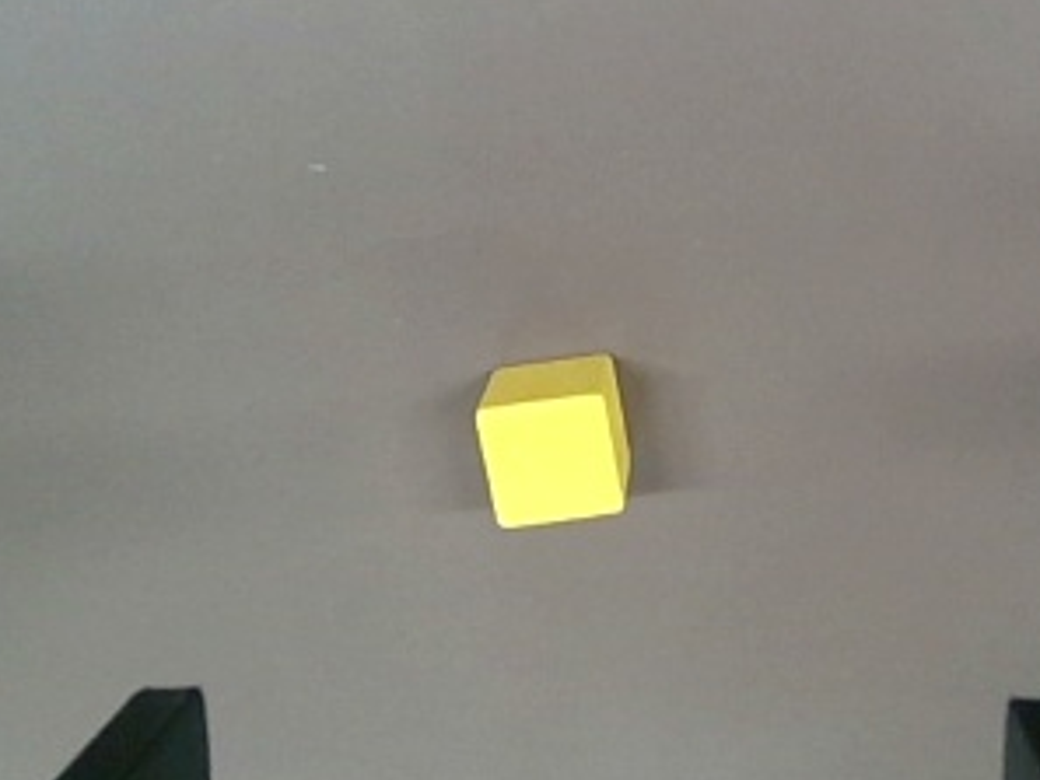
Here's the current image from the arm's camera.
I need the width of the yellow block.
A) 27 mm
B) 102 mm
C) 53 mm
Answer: C
